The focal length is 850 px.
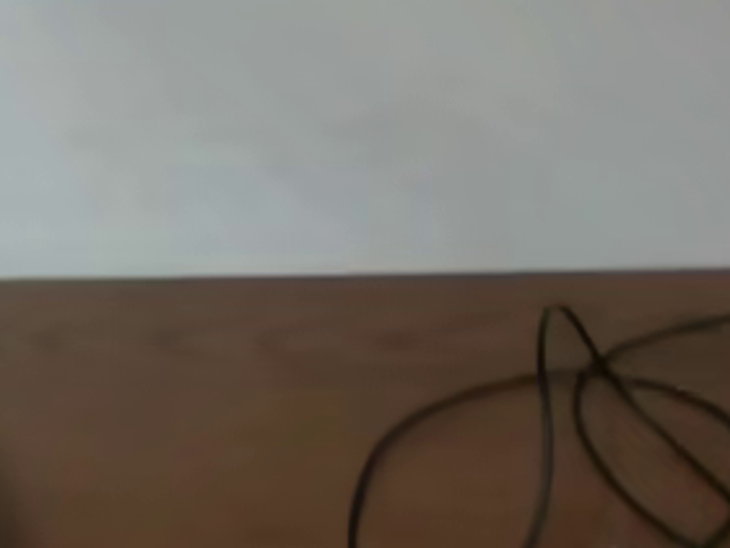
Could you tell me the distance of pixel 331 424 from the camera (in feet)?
1.97

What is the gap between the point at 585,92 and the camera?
2.148 feet

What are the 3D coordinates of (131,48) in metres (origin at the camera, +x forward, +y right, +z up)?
(0.697, -0.199, 0.192)

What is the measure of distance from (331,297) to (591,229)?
229 mm

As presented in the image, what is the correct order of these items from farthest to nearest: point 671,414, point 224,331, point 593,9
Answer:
1. point 224,331
2. point 593,9
3. point 671,414

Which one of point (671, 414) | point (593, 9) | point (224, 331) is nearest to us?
point (671, 414)

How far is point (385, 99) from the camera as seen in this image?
68.3 centimetres

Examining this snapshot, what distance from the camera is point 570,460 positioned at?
1.788 feet

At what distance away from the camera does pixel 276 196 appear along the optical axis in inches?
29.38

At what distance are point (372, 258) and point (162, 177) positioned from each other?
204 mm

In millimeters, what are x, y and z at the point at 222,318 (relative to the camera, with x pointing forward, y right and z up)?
(736, -125, -37)

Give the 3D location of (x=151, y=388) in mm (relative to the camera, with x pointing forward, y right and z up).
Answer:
(662, -166, -88)

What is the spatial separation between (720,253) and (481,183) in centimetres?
20.5

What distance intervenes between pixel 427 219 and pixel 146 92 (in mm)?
268

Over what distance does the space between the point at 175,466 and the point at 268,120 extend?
0.964ft

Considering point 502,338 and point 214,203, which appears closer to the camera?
point 502,338

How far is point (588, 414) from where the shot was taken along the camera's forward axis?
1.896 feet

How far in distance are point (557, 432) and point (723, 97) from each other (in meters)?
0.29

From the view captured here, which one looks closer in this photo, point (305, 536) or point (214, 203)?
point (305, 536)

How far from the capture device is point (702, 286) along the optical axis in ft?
2.26

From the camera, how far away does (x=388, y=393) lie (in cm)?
62.2

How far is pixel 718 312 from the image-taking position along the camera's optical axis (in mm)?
657

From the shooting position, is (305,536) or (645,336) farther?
(645,336)
